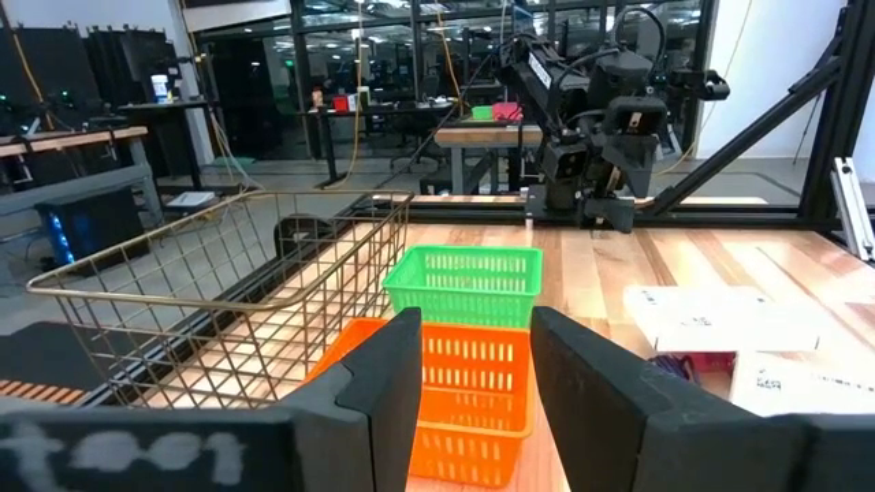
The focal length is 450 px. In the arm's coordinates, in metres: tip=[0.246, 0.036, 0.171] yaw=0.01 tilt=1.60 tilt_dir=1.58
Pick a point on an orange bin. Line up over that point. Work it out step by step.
Orange bin: at (458, 397)
Going straight down, the gripper lands: below the image
Error right in the image: about -0.003 m
Error up in the image: about 0.202 m
Image right, in the arm's axes = (cos(yaw), sin(yaw)) = (cos(0.01), sin(0.01)) = (1.000, 0.010)
Image up, in the arm's axes = (-sin(yaw), cos(yaw)) = (-0.010, 1.000)
Move = error right * image right + error up * image up = -0.003 * (1.000, 0.010) + 0.202 * (-0.010, 1.000) = (-0.005, 0.202) m
New position = tip + move = (0.246, 0.036) + (-0.005, 0.202) = (0.241, 0.238) m
Distance to move = sqrt((-0.005)^2 + 0.202^2) = 0.202 m
Already lined up (within 0.02 m)? 0.202 >= 0.02, so no
